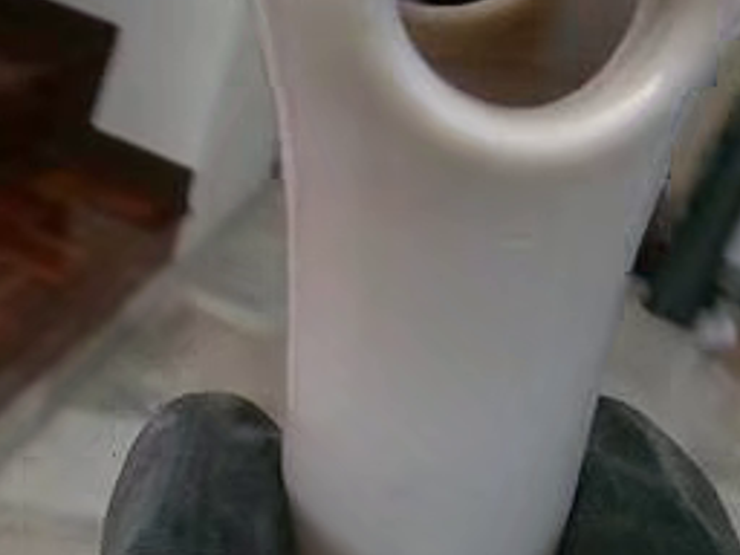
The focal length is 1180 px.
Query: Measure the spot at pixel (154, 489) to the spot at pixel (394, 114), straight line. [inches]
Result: Looks like 1.2 in.
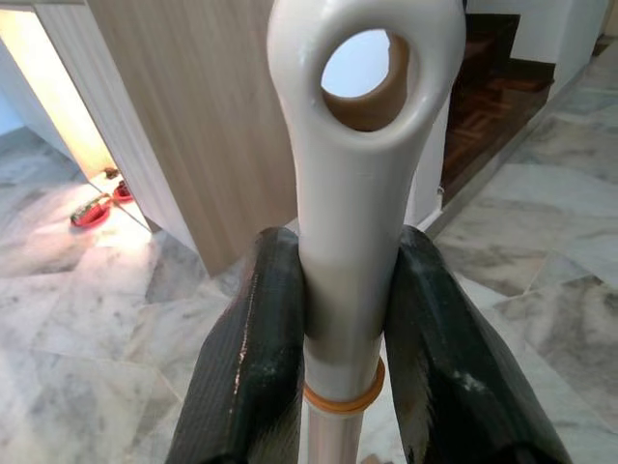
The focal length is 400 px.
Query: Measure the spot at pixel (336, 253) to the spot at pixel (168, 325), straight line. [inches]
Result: Looks like 44.5 in.
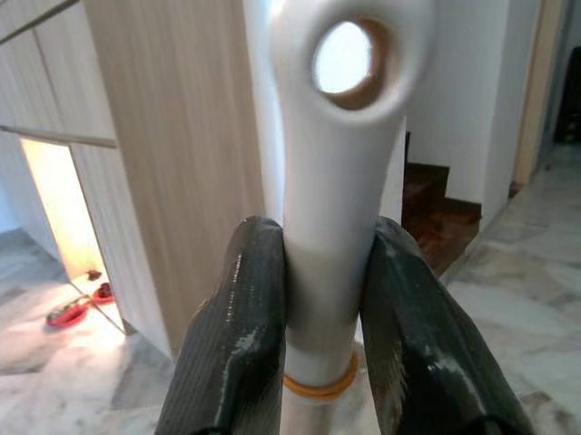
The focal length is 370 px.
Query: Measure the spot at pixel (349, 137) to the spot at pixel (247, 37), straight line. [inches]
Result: Looks like 45.0 in.
